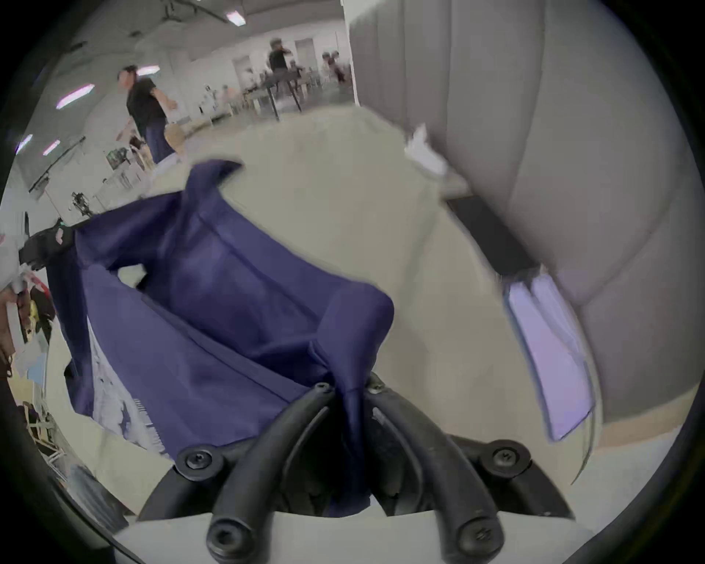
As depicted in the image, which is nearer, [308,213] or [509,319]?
[509,319]

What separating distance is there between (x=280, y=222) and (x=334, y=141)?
29.8cm

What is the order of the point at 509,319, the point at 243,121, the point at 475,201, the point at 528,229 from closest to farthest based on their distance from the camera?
the point at 509,319 → the point at 528,229 → the point at 475,201 → the point at 243,121

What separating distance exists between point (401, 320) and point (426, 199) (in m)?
0.189

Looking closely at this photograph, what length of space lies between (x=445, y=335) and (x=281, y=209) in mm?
277

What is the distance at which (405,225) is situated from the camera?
0.817 feet

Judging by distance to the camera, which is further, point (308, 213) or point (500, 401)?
point (308, 213)

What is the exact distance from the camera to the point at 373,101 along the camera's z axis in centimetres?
52.7

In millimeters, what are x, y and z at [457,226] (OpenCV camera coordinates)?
(135, -73, 241)

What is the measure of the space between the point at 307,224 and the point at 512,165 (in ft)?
0.921

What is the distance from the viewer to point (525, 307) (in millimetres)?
169

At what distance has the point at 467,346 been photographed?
0.546 ft

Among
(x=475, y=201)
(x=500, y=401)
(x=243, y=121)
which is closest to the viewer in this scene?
(x=500, y=401)

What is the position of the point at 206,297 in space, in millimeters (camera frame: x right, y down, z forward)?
(-163, 17, 197)

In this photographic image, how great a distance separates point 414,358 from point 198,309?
0.743ft

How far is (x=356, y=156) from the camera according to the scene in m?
0.365

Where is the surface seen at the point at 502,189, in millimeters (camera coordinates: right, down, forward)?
(203, -126, 217)

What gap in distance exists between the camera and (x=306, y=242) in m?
0.251

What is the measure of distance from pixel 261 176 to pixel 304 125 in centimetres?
35.2

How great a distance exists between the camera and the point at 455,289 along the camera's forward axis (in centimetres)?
19.7

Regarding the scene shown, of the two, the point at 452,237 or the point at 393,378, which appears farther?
the point at 452,237

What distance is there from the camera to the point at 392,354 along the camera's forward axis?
173 millimetres

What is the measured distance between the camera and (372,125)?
19.00 inches
